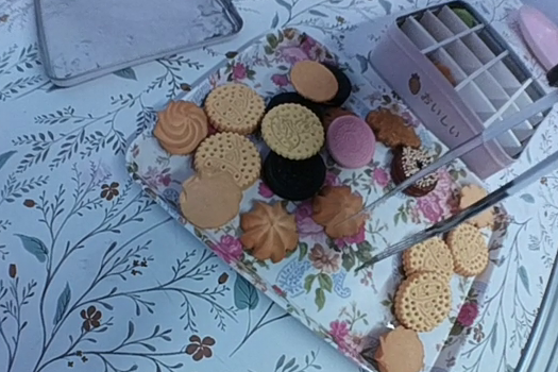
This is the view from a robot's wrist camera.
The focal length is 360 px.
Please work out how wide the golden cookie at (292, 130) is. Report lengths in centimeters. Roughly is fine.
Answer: Just about 5 cm.
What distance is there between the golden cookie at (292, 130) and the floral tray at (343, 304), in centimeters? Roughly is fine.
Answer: About 13 cm, straight-line.
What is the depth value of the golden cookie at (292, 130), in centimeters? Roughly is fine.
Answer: Depth: 26 cm.
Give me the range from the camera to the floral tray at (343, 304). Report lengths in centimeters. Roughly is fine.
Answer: 26 cm, roughly.
